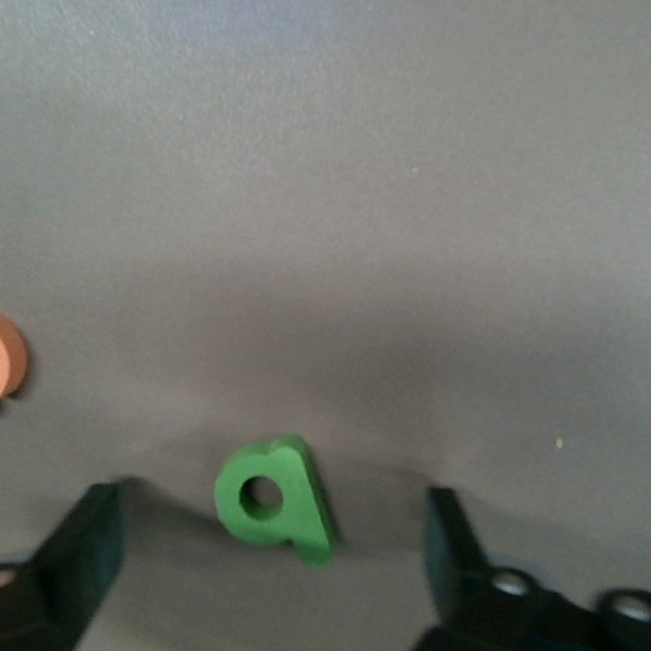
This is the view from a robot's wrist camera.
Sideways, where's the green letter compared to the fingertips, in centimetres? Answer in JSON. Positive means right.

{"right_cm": 0.6}

